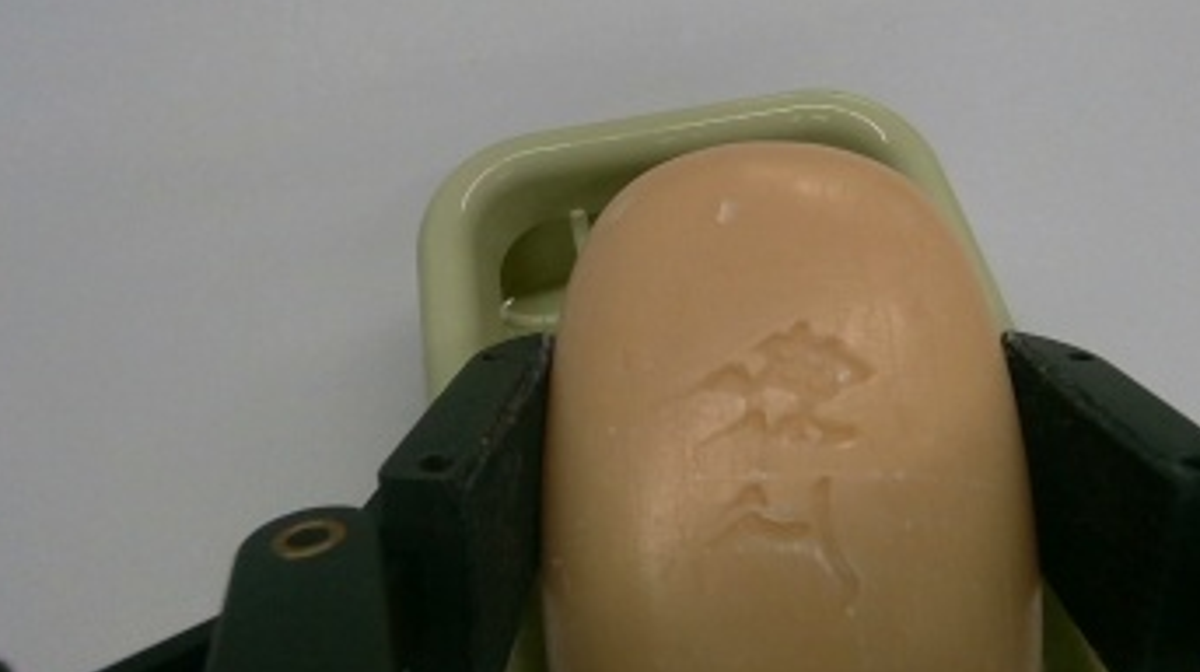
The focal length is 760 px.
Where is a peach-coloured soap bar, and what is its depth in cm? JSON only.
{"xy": [792, 579], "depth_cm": 7.0}
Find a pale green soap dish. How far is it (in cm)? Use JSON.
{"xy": [519, 204], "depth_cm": 12.4}
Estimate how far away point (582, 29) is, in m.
0.175
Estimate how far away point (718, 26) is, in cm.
17.7
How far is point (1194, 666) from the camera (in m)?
0.070
